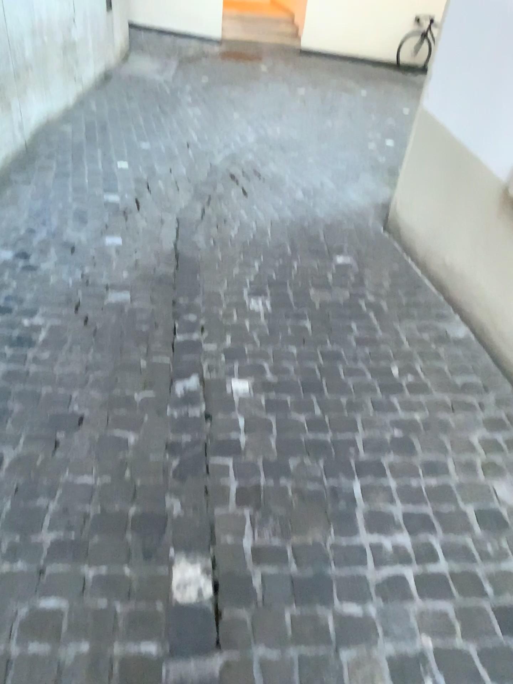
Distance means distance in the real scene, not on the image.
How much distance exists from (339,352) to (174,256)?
122 centimetres

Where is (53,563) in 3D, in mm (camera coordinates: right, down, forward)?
(-515, 584, 1452)

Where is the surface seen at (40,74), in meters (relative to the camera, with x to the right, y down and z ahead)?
(-1.62, -1.95, 4.28)

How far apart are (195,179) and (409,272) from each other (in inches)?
81.0

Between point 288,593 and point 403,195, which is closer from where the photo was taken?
point 288,593

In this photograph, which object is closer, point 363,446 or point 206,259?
point 363,446

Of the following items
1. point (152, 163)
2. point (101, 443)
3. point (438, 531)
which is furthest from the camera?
point (152, 163)

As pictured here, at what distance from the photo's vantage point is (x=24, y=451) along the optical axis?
178 centimetres

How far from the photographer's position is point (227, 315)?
264 centimetres

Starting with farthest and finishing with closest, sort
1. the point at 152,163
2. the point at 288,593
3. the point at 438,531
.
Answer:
the point at 152,163
the point at 438,531
the point at 288,593

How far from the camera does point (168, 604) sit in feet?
4.56

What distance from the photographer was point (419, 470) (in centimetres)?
185

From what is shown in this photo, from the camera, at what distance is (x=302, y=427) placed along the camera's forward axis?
2.01m

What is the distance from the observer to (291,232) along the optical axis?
11.9 ft

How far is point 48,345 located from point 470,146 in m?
2.01

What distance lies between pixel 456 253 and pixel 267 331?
0.97m

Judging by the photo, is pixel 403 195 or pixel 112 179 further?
pixel 112 179

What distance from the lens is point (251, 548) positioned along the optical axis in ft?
5.10

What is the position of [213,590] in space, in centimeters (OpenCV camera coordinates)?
(-10, 64, 143)

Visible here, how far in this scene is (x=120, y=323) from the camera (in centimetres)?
250

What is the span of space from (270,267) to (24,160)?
2.27m

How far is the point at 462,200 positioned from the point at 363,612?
1.89m

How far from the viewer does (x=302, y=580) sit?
148cm
